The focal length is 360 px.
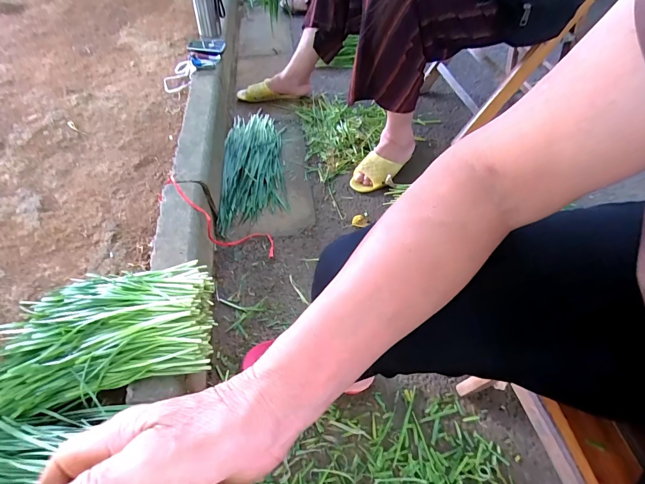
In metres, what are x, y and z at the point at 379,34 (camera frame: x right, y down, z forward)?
(0.114, -0.413, 0.708)

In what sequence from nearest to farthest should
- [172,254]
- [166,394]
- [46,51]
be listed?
[166,394]
[172,254]
[46,51]

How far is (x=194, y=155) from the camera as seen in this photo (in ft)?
2.99

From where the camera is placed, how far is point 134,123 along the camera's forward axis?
107.2 centimetres

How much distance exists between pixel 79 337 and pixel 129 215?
1.193 feet

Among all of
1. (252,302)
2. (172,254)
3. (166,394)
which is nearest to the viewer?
(166,394)

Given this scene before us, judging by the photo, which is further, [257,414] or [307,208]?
[307,208]

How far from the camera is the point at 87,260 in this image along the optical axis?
76.6 cm

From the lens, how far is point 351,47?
131.3 centimetres

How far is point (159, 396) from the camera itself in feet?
1.82

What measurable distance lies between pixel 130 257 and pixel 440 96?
108.8cm

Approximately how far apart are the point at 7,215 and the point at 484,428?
1.11m

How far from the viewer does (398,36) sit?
0.72m

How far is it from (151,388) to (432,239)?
52.5cm

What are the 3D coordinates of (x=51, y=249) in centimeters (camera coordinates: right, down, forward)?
(-59.6, 1.7, 78.0)

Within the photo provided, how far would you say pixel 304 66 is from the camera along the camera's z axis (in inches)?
46.56

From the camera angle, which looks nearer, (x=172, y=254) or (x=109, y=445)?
(x=109, y=445)

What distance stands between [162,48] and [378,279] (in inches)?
55.10

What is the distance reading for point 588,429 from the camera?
0.36 metres

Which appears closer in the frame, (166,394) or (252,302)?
(166,394)

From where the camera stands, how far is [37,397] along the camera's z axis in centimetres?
55.0

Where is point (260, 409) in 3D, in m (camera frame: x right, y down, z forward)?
(-0.032, 0.087, 0.185)

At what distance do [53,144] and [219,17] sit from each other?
66.6 centimetres
